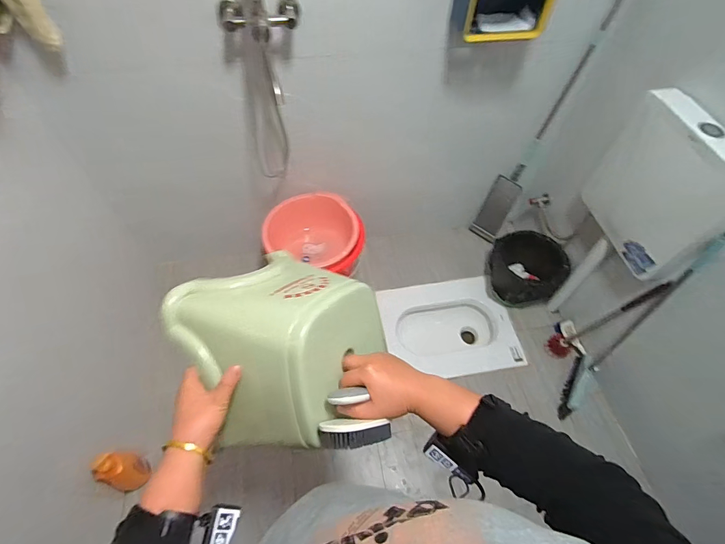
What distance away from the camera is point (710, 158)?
0.852 meters

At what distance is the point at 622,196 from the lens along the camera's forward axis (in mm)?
1088

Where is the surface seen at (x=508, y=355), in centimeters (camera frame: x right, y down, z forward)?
(57.9, 33.0, 149.7)

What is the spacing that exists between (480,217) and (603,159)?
1.888 feet

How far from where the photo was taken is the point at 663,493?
1244mm

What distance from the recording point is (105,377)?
3.878 feet

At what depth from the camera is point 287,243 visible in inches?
54.13

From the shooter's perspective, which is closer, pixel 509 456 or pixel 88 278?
pixel 509 456

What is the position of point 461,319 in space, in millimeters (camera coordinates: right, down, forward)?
(441, 211, 1674)

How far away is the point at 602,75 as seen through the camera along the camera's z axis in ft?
3.669

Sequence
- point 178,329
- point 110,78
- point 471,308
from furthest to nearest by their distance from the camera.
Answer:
point 471,308
point 110,78
point 178,329

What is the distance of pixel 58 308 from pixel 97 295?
4.50 inches

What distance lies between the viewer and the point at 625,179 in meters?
1.084

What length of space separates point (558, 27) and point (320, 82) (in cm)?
76.6

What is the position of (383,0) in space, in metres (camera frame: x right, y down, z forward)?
(0.065, -0.814, 1.138)

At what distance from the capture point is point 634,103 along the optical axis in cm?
100.3

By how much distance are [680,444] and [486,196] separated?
1.050 meters

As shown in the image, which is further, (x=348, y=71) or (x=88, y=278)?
(x=348, y=71)

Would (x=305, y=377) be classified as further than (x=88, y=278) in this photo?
No

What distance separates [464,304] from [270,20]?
1.246 meters

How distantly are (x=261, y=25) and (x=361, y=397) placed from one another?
2.790 feet

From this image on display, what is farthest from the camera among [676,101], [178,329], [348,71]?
[348,71]

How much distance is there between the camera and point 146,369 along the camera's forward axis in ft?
4.245
